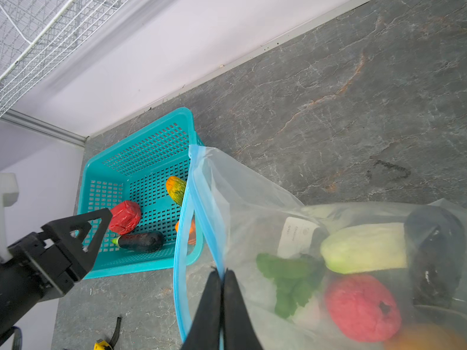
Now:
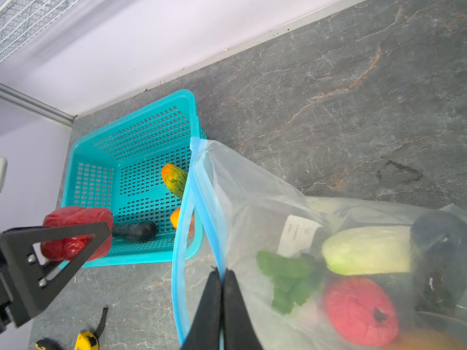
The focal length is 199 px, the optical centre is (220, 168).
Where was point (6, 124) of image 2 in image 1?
[26, 149]
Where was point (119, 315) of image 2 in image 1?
[132, 324]
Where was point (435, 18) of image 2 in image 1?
[413, 23]
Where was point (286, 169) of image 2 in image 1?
[282, 174]
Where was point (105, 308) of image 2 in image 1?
[119, 317]
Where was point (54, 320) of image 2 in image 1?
[72, 332]
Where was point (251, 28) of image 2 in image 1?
[243, 45]
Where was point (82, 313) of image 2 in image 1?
[98, 323]
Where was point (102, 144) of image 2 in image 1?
[111, 161]
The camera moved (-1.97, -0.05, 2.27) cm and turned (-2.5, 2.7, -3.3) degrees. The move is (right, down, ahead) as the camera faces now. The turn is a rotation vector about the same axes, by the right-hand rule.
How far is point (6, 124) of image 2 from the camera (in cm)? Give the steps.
Same point in image 1: (26, 149)
Lens distortion: small
With the camera's turn undone = (26, 149) rotated by (2.5, -2.7, 3.3) degrees = (7, 127)
Shift in y = 127 - 124 = 3 px, too small to triangulate
Depth ≈ 60.6 cm
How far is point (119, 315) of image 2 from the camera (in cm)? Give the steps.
Same point in image 1: (132, 324)
Lens distortion: small, but non-square pixels can throw off triangulation
Depth ≈ 42.8 cm
